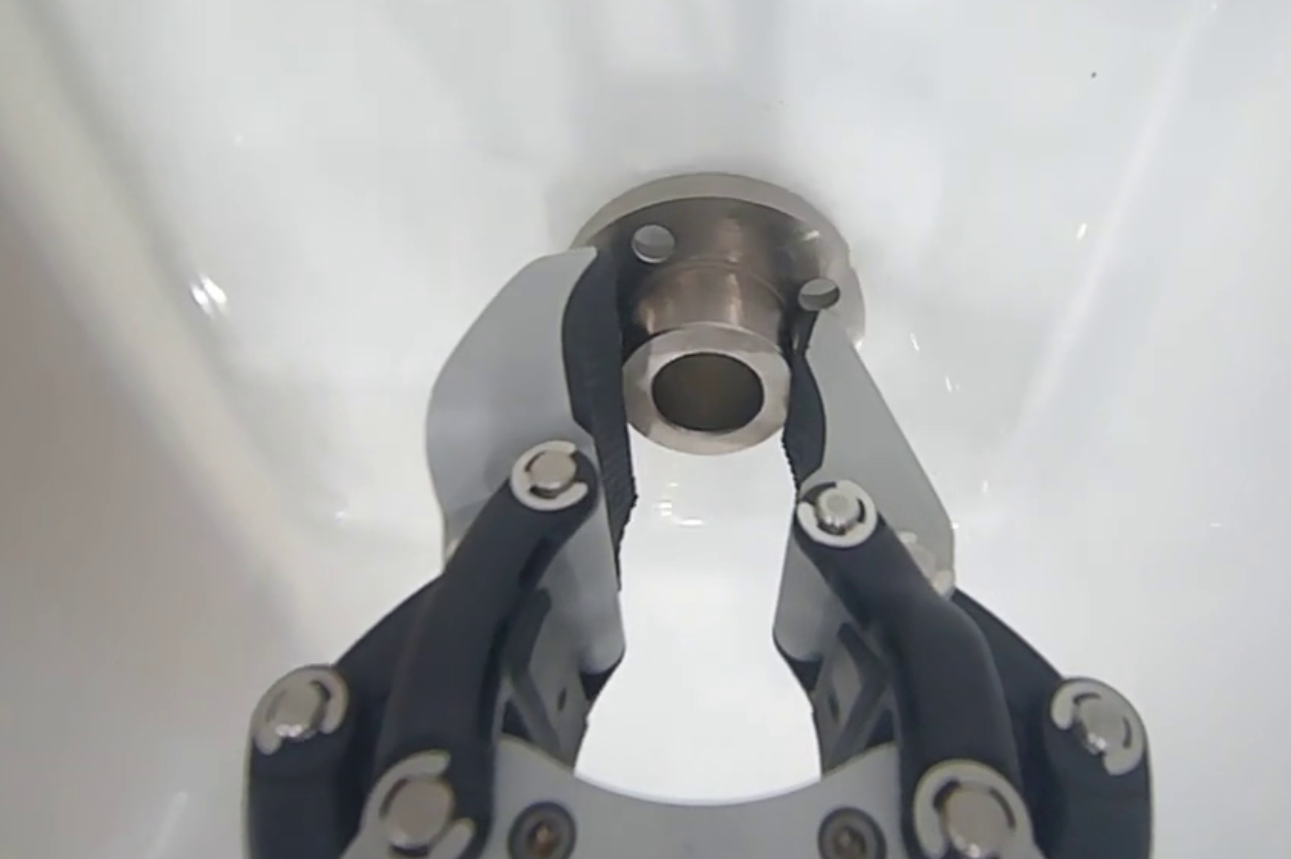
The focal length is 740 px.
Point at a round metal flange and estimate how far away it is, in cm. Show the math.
Location: (716, 256)
Edges: (688, 174), (768, 434)
Apparent size = √((768 - 688)² + (434 - 174)²) = 272 px
True size ≈ 4.9 cm
Distance from the camera = focal length · true size / apparent size = 740 · 4.9 / 272 = 13.3 cm
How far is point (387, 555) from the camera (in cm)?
19.1
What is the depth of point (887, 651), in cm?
7.4
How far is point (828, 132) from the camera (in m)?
0.118
